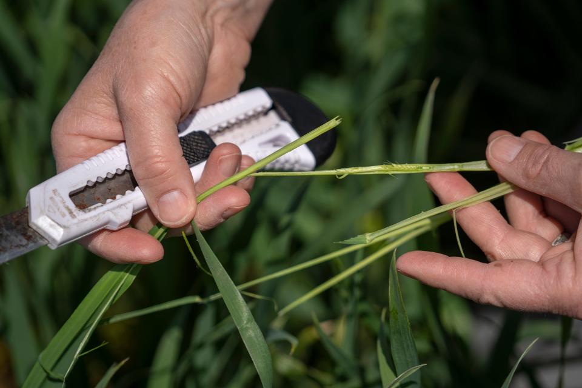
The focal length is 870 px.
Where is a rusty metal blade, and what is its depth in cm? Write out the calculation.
Location: (105, 190)
Edges: (73, 202), (134, 178)
Size in the image = √((134 - 73)² + (202 - 178)²) = 66 px
Actual size ≈ 2.5 cm
Distance = focal length × actual size / size in the image = 870 × 2.5 / 66 = 33.0 cm
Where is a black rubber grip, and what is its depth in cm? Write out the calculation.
Location: (304, 120)
Edges: (273, 87), (331, 154)
Size in the image = √((331 - 273)² + (154 - 87)²) = 89 px
Actual size ≈ 3.9 cm
Distance = focal length × actual size / size in the image = 870 × 3.9 / 89 = 38.1 cm
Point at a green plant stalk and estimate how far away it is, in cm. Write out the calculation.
Location: (275, 274)
Edges: (103, 323), (450, 216)
Size in the image = √((450 - 103)² + (323 - 216)²) = 363 px
Actual size ≈ 14.5 cm
Distance = focal length × actual size / size in the image = 870 × 14.5 / 363 = 34.8 cm
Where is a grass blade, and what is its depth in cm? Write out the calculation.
Location: (425, 126)
Edges: (418, 162), (435, 78)
Size in the image = √((435 - 418)² + (162 - 78)²) = 86 px
Actual size ≈ 3.7 cm
Distance = focal length × actual size / size in the image = 870 × 3.7 / 86 = 37.4 cm
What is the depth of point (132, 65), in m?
0.348
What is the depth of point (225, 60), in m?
0.420
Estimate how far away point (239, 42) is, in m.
0.430
